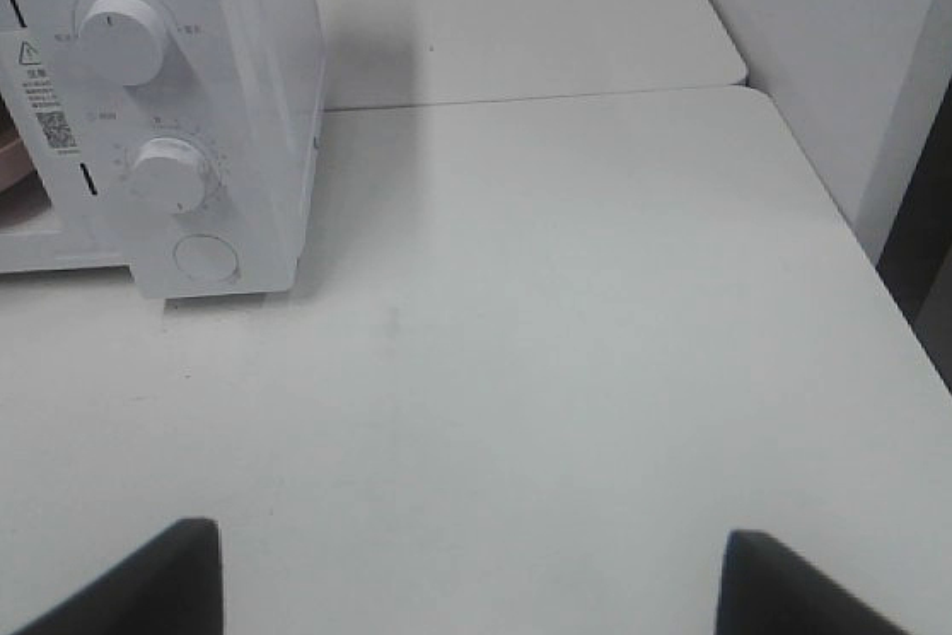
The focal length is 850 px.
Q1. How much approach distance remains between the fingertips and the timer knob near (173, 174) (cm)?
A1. That'd be 34.2 cm.

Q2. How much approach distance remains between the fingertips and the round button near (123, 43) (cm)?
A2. That'd be 31.4 cm.

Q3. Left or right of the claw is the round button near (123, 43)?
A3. left

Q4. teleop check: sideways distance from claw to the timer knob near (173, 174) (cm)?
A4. Roughly 14.8 cm to the left.

